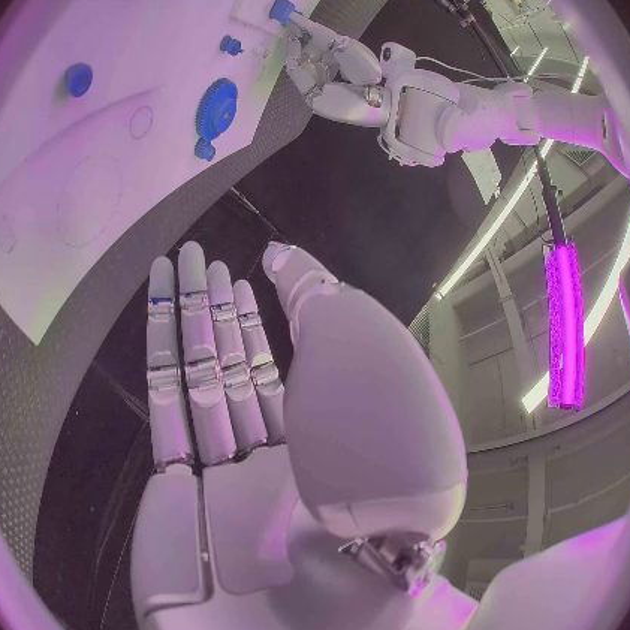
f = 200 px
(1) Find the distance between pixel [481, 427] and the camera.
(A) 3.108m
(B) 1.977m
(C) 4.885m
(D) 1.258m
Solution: B
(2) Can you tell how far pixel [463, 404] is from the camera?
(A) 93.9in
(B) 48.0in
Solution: A
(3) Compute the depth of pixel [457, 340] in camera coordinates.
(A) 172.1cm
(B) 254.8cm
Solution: B
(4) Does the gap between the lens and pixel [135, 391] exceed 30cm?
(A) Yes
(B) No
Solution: A
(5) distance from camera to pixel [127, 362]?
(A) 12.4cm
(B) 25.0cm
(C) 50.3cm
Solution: C
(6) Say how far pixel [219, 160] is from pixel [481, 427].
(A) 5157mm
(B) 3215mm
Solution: B
